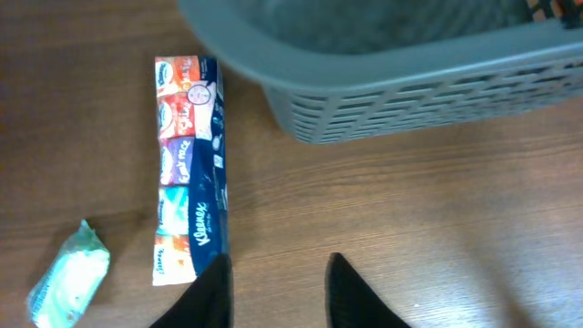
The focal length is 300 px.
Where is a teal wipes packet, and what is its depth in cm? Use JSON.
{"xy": [61, 294], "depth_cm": 32.3}
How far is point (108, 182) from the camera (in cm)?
38.6
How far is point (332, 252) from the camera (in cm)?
37.1
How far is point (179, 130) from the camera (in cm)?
33.9
